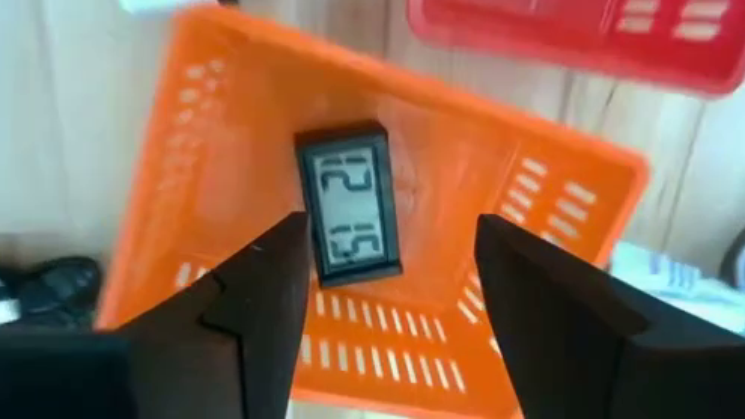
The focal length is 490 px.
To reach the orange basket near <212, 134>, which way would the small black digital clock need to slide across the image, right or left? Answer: left
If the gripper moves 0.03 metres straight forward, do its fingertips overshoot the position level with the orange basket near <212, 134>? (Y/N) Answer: N
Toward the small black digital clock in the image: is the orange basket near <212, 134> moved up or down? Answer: down
